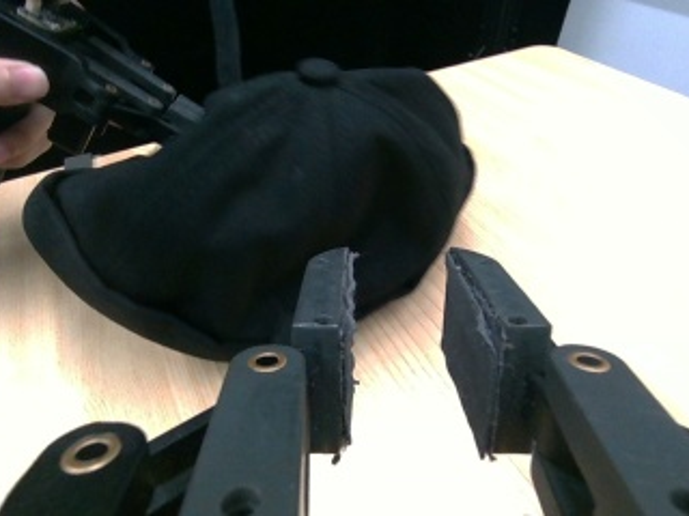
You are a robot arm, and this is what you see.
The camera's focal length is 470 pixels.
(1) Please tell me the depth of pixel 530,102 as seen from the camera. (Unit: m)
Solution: 0.438 m
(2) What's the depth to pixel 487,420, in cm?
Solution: 7.9 cm
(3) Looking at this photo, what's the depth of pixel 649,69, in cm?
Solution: 125.7 cm
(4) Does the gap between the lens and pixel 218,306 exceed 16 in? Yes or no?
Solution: no
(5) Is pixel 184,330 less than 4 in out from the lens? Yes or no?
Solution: no
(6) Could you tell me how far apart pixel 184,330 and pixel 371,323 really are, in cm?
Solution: 9.4 cm
